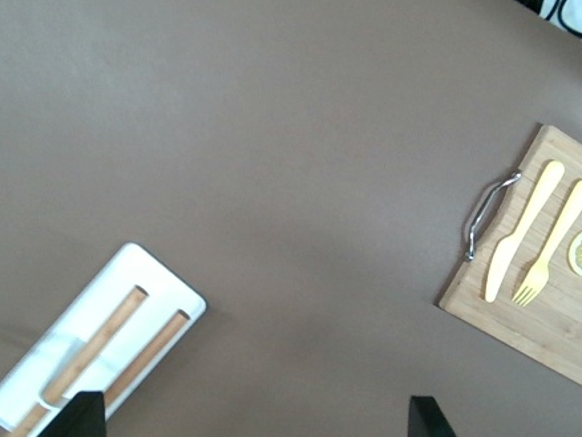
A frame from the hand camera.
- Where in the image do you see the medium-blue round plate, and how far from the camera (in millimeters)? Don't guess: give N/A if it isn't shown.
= N/A
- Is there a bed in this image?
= Nope
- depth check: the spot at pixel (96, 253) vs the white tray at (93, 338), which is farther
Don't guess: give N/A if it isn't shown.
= spot at pixel (96, 253)
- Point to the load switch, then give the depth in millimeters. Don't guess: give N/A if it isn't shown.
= N/A
